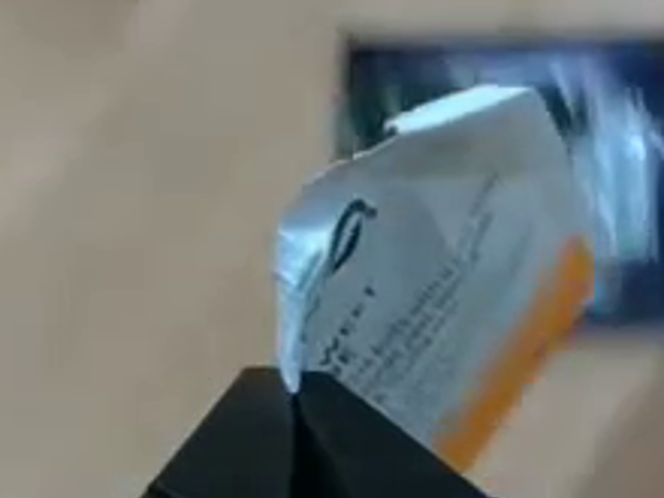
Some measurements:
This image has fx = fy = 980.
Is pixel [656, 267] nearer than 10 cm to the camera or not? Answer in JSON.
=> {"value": false}
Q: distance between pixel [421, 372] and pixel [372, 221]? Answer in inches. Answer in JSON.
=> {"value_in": 0.8}
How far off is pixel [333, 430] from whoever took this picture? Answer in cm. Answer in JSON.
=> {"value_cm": 8.8}
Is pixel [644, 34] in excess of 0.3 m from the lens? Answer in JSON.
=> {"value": false}
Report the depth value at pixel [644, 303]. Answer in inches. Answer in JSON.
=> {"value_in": 8.5}
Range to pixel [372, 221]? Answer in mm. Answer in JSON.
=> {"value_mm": 110}
